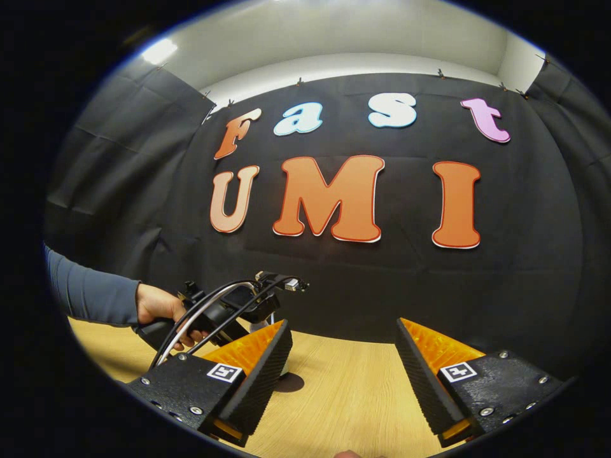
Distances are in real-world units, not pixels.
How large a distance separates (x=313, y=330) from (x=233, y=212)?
1.959 ft

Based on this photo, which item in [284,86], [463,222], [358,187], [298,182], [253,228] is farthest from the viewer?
[284,86]

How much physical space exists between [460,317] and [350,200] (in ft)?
1.673

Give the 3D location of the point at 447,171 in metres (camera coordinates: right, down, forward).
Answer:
(0.395, -0.195, 0.459)

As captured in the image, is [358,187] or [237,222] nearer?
[358,187]

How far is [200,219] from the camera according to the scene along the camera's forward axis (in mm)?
925

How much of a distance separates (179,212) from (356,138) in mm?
982

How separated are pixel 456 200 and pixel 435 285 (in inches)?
10.74

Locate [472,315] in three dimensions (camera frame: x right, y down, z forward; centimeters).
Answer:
(44.9, 27.5, 37.3)

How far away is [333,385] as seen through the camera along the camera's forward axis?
0.276 meters

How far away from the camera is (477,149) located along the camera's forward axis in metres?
0.413

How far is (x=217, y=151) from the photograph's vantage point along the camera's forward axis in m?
0.968

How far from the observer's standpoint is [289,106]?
2.616ft

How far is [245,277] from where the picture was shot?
742 millimetres

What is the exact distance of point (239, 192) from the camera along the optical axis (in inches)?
32.00

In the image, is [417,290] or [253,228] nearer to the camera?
[417,290]

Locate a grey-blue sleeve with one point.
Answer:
(92, 294)

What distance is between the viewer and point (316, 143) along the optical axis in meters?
0.678
